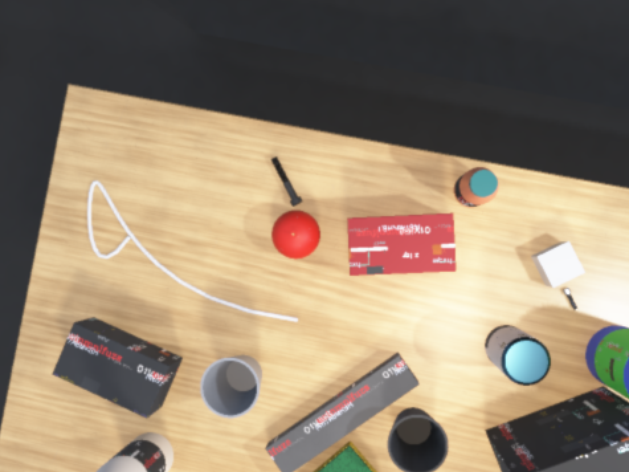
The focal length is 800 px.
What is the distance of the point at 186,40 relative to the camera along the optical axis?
1.67 m

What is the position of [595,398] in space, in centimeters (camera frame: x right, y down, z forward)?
(33.2, 19.2, 95.9)

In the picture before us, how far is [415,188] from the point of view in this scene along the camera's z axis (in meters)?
1.01

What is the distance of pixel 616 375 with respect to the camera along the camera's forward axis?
874 millimetres

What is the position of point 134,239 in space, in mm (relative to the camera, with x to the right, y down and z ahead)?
(-233, 4, 1035)

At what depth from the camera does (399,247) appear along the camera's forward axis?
938 millimetres

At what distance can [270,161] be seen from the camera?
3.373 ft

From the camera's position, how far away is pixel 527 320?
1004mm

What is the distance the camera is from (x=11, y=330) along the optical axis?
168.7cm

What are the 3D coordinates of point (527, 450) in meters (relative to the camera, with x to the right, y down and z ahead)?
(0.229, 0.229, 0.869)

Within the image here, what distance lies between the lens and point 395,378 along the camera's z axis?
98.0 centimetres

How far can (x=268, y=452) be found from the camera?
99.1 centimetres
